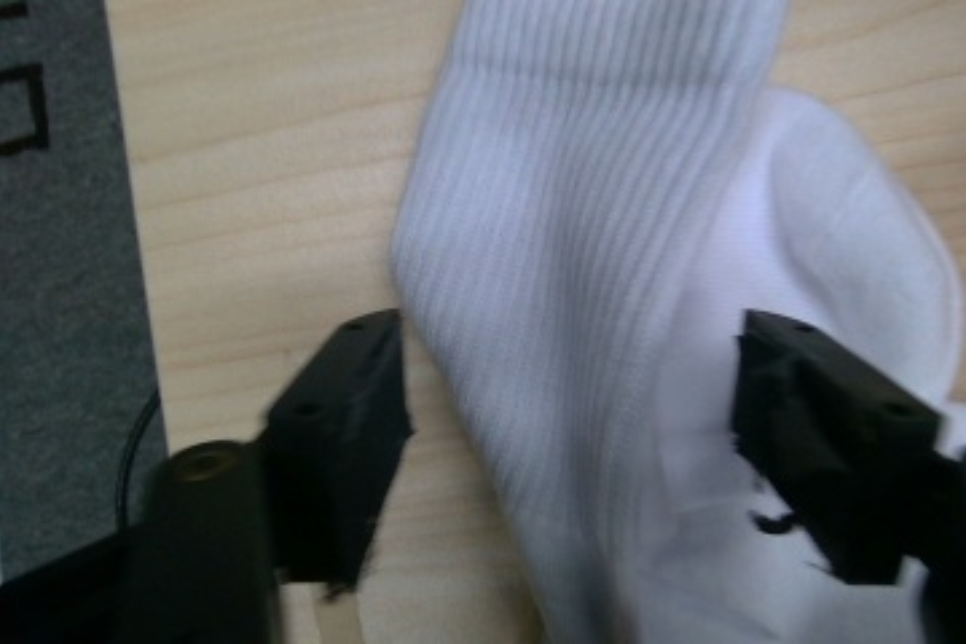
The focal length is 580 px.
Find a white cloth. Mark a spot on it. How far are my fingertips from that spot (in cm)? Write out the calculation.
Where the fingertips would meet: at (572, 360), depth ≈ 11.4 cm
White cloth: at (648, 194), depth ≈ 10.9 cm
Ahead = object depth - fingertip depth = 10.9 - 11.4 = -0.5 cm
Right of the fingertips ≈ 1.4 cm
Down from the fingertips ≈ -3.1 cm
Straight-line distance = √(ahead² + right² + down²) = √((-0.5)² + 1.4² + (-3.1)²) = 3.4 cm
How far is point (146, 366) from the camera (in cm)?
76.1
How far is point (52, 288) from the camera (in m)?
0.772
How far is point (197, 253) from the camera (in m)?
0.133
